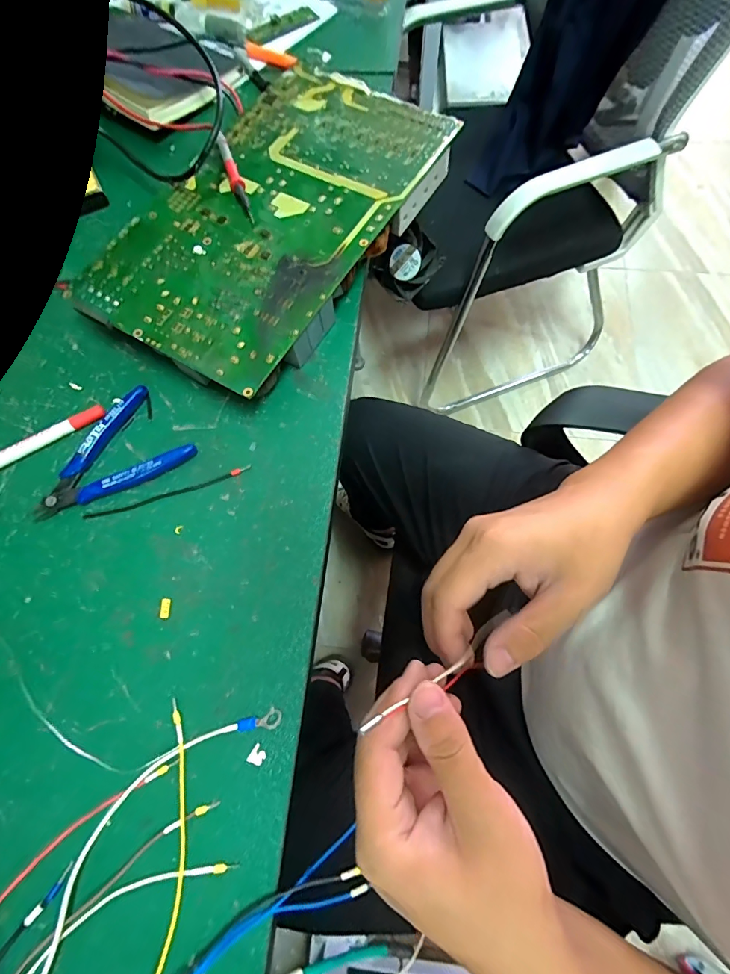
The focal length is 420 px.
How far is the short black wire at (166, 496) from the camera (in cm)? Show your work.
Endpoints: (82, 519), (249, 469)
Real size ~ 13.1 cm
Size in pixels = sqrt((249 - 82)**2 + (519 - 469)**2) = 174 px
Distance from the camera = focal length * real size / size in pixels = 420 * 13.1 / 174 = 31.6 cm
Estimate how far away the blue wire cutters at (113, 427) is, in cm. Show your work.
Endpoints: (42, 514), (196, 449)
Real size ~ 12.8 cm
Size in pixels = sqrt((196 - 42)**2 + (514 - 449)**2) = 167 px
Distance from the camera = focal length * real size / size in pixels = 420 * 12.8 / 167 = 32.2 cm
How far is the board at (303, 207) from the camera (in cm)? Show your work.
Endpoints: (365, 84), (155, 351)
Real size ~ 30.9 cm
Size in pixels = sqrt((365 - 155)**2 + (351 - 84)**2) = 340 px
Distance from the camera = focal length * real size / size in pixels = 420 * 30.9 / 340 = 38.2 cm
